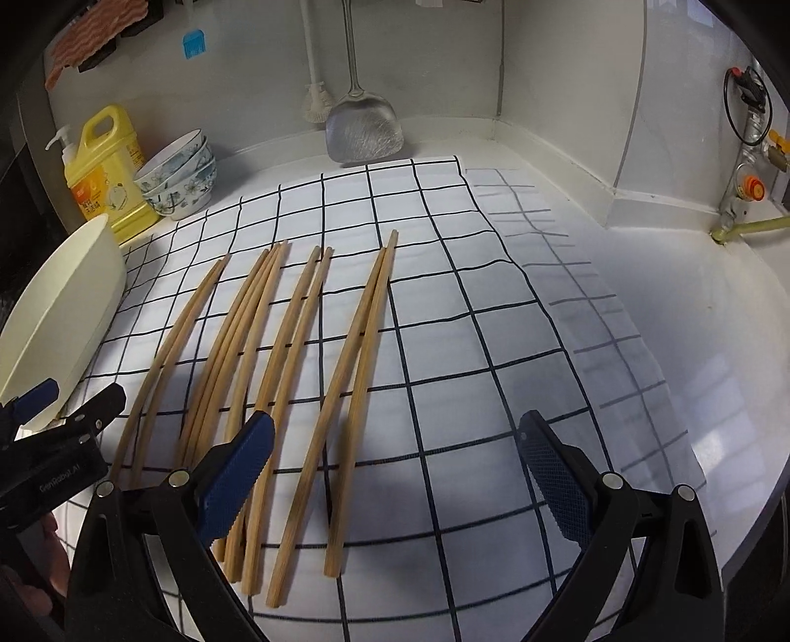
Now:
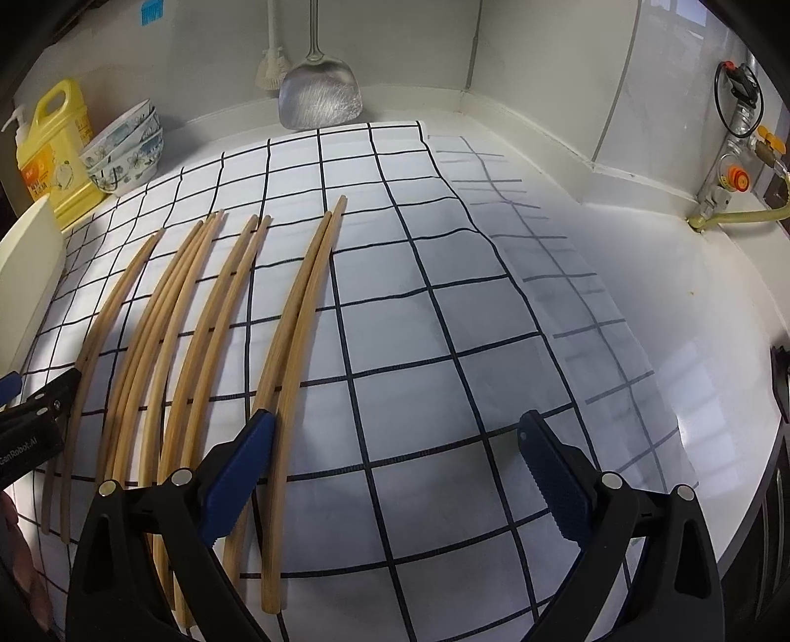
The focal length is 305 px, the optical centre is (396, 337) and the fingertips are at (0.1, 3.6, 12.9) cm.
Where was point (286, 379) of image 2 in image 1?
[354, 385]
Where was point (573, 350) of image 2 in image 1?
[591, 363]
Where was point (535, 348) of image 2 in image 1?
[558, 362]
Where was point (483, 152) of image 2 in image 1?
[516, 184]
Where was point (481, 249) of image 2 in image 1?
[514, 278]
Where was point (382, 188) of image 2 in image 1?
[428, 223]
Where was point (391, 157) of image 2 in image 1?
[434, 192]
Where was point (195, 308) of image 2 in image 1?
[271, 327]
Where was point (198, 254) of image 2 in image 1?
[269, 279]
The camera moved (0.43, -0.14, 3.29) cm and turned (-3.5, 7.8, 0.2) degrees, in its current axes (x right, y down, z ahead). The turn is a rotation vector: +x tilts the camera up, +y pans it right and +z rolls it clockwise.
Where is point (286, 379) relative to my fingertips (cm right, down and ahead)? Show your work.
In image 1: (354, 385)
Lens distortion: too large to triangulate
Depth by eye ≈ 12.2 cm
Right of the camera ≈ -4.6 cm
Down from the camera ≈ 1.8 cm
From the fingertips = (right, down, depth) - fingertips = (-4.6, 1.8, 12.2) - (0.1, 3.6, 12.9) = (-4.7, -1.8, -0.7) cm
Between the fingers? no
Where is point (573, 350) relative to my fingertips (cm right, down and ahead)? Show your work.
In image 1: (591, 363)
Lens distortion: too large to triangulate
Depth by eye ≈ 13.8 cm
Right of the camera ≈ 9.1 cm
Down from the camera ≈ 0.7 cm
From the fingertips = (right, down, depth) - fingertips = (9.1, 0.7, 13.8) - (0.1, 3.6, 12.9) = (9.0, -2.9, 0.9) cm
Between the fingers? no
